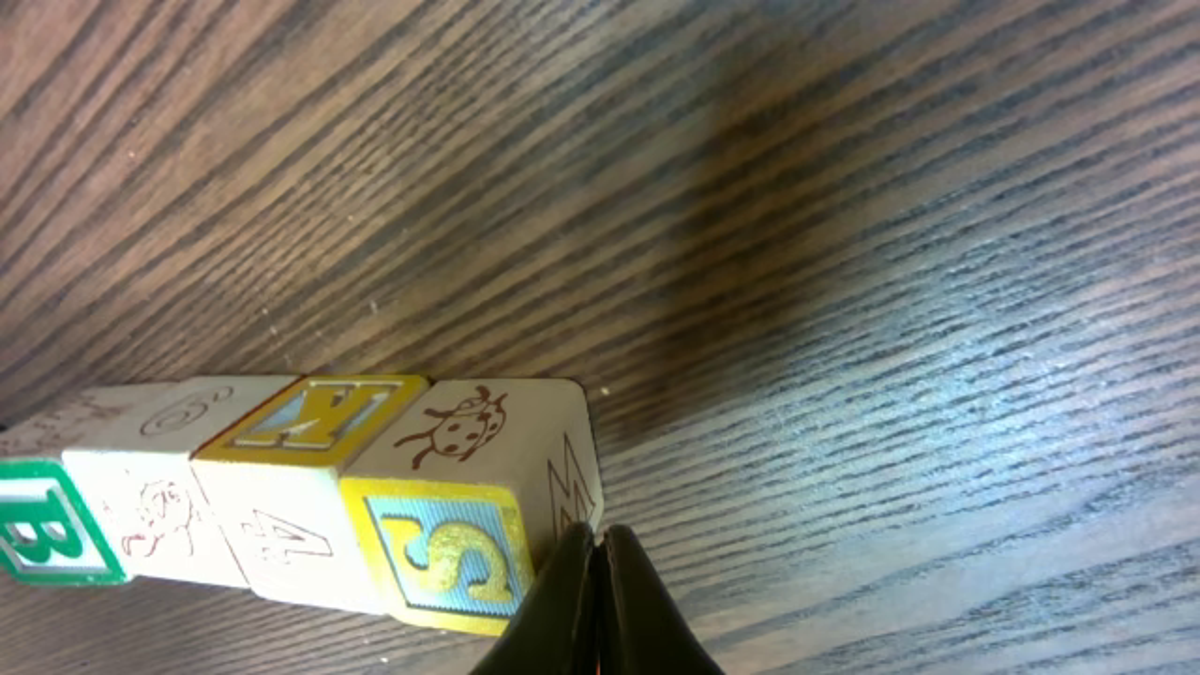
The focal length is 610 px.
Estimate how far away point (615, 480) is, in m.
0.115
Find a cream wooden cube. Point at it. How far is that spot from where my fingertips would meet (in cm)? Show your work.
Where the fingertips would meet: at (593, 558), depth ≈ 9.5 cm
Cream wooden cube: at (126, 462), depth ≈ 10.4 cm
Forward = object depth - fingertip depth = 10.4 - 9.5 = 0.9 cm
Right of the fingertips ≈ -8.1 cm
Down from the fingertips ≈ -1.3 cm
Straight-line distance = √(forward² + right² + down²) = √(0.9² + (-8.1)² + (-1.3)²) = 8.3 cm
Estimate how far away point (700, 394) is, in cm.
10.2
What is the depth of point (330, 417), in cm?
10.5
